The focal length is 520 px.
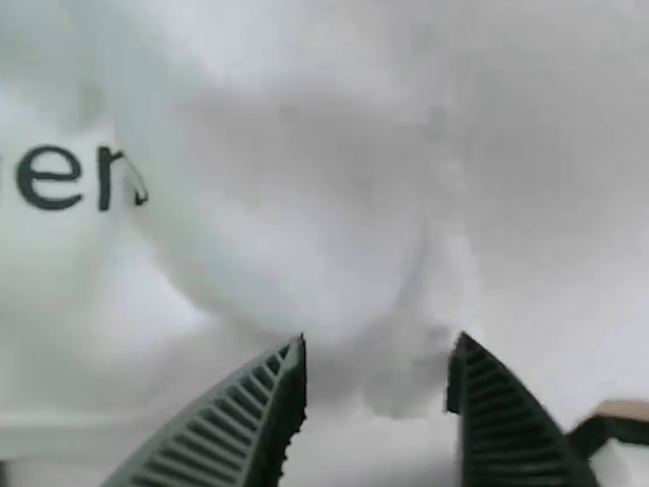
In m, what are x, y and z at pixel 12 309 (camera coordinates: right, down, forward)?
(-0.084, 0.018, 0.143)

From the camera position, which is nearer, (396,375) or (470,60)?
(470,60)

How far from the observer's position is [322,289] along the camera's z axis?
0.460ft

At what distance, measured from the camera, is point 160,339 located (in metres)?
0.146

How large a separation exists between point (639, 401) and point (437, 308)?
0.223 feet

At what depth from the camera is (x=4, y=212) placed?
0.135 metres

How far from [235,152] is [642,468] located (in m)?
0.140

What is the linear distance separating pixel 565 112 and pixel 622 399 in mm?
87

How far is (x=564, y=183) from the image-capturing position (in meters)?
0.128

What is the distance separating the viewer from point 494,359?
0.380 feet

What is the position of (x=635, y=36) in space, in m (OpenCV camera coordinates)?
(0.068, -0.045, 0.115)

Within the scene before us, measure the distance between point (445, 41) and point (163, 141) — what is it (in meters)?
0.069

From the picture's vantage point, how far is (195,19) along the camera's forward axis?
0.118 metres

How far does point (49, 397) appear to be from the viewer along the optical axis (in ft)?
0.502

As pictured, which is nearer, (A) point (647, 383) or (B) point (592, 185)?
(B) point (592, 185)

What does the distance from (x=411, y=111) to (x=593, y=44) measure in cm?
4.2

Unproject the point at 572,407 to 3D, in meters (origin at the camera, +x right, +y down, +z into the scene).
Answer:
(0.073, 0.048, 0.152)

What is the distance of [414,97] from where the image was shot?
122 millimetres

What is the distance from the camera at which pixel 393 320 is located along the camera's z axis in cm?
14.3

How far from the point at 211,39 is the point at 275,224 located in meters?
0.045
